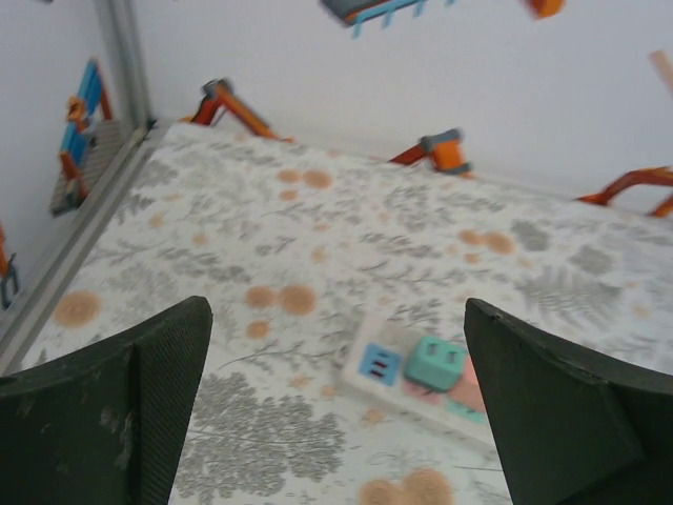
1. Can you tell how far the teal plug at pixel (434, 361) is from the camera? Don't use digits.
Thirty-four centimetres
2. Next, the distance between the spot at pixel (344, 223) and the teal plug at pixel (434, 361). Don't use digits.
Twenty-four centimetres
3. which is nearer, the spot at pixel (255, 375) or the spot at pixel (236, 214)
The spot at pixel (255, 375)
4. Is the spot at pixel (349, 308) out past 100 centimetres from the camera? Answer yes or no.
No
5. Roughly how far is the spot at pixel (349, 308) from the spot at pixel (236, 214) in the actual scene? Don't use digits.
Nineteen centimetres
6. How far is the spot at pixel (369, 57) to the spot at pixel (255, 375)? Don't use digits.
Forty-three centimetres
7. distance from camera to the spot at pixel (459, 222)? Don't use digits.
Fifty-seven centimetres
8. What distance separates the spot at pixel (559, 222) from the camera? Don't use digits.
Sixty-one centimetres
